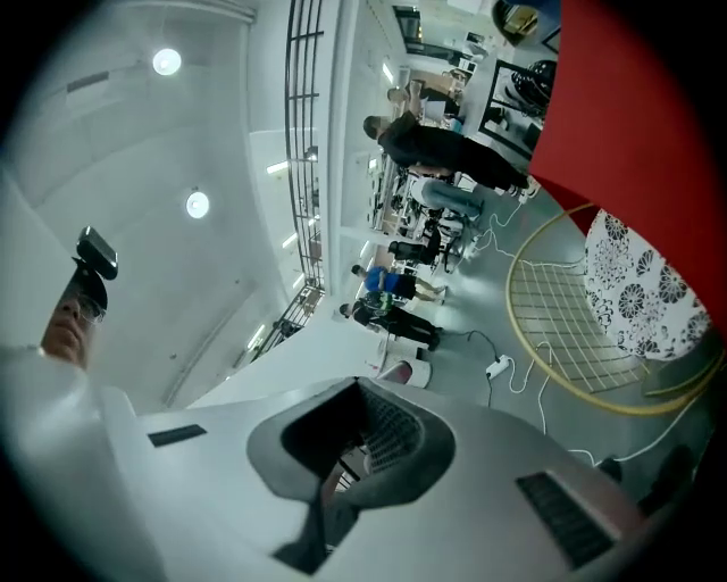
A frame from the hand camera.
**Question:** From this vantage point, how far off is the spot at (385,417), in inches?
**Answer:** 3.0 inches

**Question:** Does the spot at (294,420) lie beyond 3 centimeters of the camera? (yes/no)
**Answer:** yes

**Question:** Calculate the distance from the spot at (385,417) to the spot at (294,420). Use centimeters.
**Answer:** 4.5 centimeters

